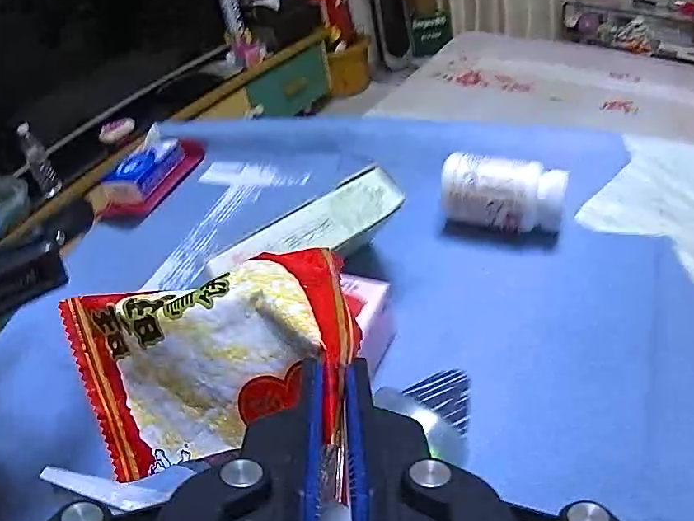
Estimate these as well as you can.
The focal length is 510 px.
Is the white pill bottle @ (489, 192) too wide for a parallel gripper with a 2cm stroke? (yes/no)
Yes
In the wrist camera image, does the white pill bottle @ (489, 192) need to be moved right or left to be at the blue cloth @ (616, 389)?
right
For reaching the white pill bottle @ (489, 192), does the blue cloth @ (616, 389) go up or down in the picture?
up
